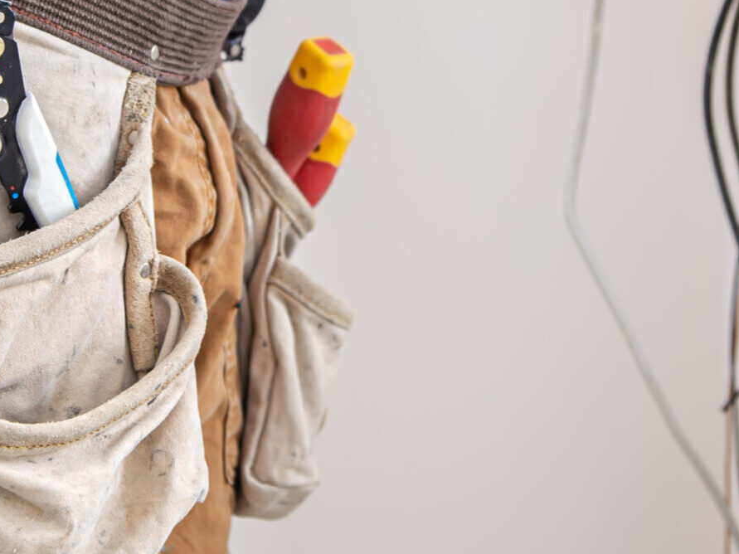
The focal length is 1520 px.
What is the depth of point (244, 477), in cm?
90.2
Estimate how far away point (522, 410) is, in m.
1.211
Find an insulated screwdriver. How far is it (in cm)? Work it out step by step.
Pixel: (307, 101)
Edge pixels: (282, 169), (331, 38)
Size in pixels = √((331 - 282)² + (169 - 38)²) = 140 px
Real size ≈ 8.5 cm
Distance from the camera = focal length · real size / size in pixels = 1520 · 8.5 / 140 = 92.3 cm
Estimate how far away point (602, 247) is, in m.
1.171
